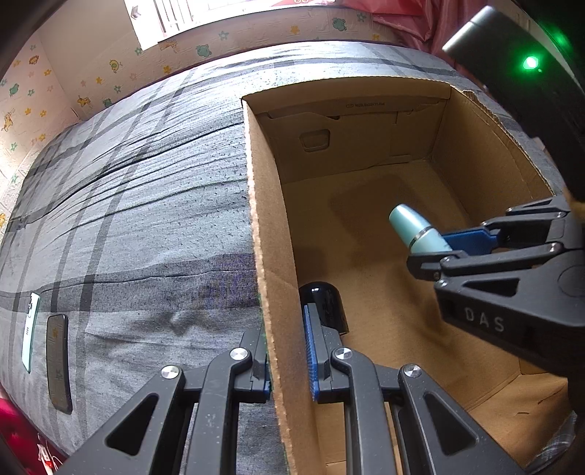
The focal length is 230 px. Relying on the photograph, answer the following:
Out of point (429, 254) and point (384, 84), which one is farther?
point (384, 84)

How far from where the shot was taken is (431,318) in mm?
157

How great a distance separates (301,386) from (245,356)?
0.027 meters

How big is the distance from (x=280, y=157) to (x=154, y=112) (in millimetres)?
503

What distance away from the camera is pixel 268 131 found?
0.595 ft

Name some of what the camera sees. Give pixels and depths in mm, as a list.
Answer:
- bottle (411, 227): 147 mm
- open cardboard box (269, 227): 102 mm
- glossy black dome-shaped cap (324, 303): 152 mm
- bedspread (128, 219): 262 mm

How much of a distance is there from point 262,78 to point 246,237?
45.4 centimetres

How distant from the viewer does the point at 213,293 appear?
0.193m

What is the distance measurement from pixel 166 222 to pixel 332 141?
21.1 cm

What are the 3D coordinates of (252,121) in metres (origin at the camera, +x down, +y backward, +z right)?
(-0.096, -0.142, -0.026)

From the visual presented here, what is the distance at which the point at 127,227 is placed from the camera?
0.255m

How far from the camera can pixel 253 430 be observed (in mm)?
129

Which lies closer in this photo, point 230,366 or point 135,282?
point 230,366

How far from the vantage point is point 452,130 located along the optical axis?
0.169m

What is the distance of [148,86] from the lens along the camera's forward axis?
566mm

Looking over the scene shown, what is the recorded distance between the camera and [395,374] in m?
0.069

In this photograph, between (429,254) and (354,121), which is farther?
(354,121)

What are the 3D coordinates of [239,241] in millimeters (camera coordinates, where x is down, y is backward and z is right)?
(-10, -215, -47)
